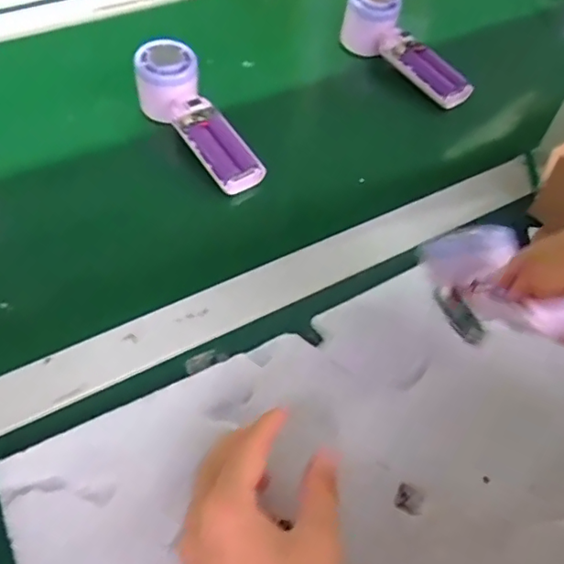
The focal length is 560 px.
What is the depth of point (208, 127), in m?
0.497
